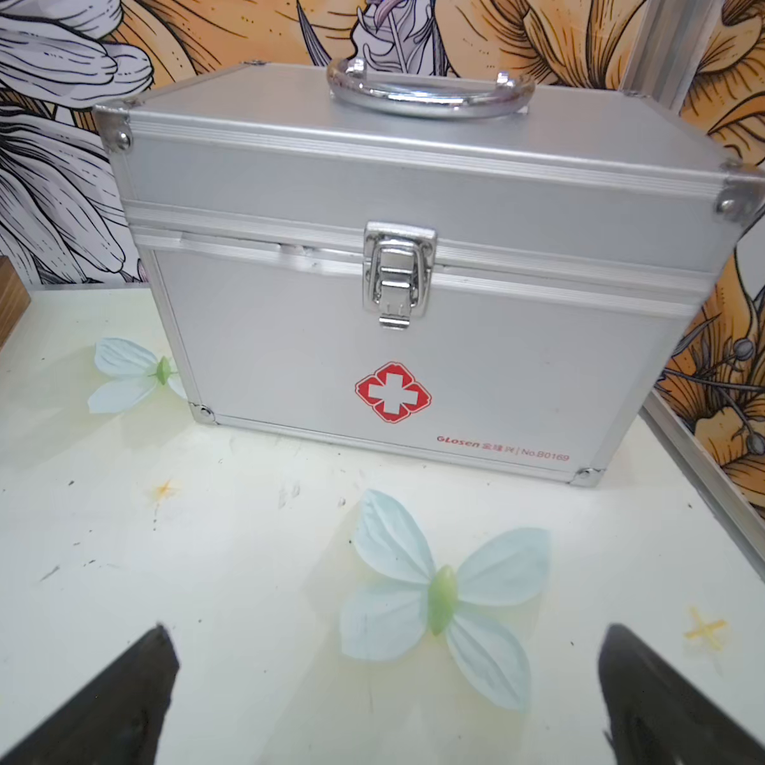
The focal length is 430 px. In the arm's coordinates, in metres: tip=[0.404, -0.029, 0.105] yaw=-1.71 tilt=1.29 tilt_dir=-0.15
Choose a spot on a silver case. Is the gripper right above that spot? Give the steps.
Silver case: pixel (585, 208)
Spot straight below the gripper: (378, 751)
Gap right in the picture ≈ 0.072 m
Gap up in the picture ≈ 0.127 m
Picture right, in the arm's axes = (cos(yaw), sin(yaw)) = (cos(-1.71), sin(-1.71)) = (-0.139, -0.990)
Picture up, in the arm's axes = (-sin(yaw), cos(yaw)) = (0.990, -0.139)
Move = gap right × picture right + gap up × picture up = 0.072 × (-0.139, -0.990) + 0.127 × (0.990, -0.139) = (0.116, -0.089) m
New position = tip + move = (0.404, -0.029) + (0.116, -0.089) = (0.520, -0.118) m
Distance to move = √(0.116² + (-0.089)²) = 0.146 m
Lined up (within 0.02 m)? 0.146 ≥ 0.02, so no
